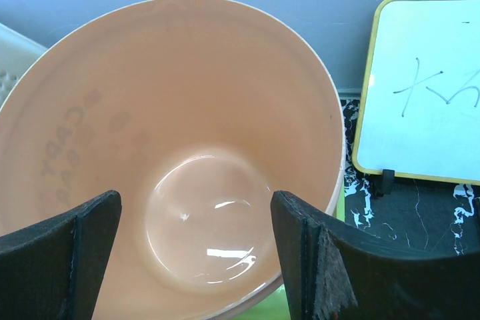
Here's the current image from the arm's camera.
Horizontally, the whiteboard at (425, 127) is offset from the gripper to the right.
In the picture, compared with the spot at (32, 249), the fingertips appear higher.
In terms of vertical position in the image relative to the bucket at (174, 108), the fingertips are further down.
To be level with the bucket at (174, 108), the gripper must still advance 0.177 meters.
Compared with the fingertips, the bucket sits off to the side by 0.030 meters left.
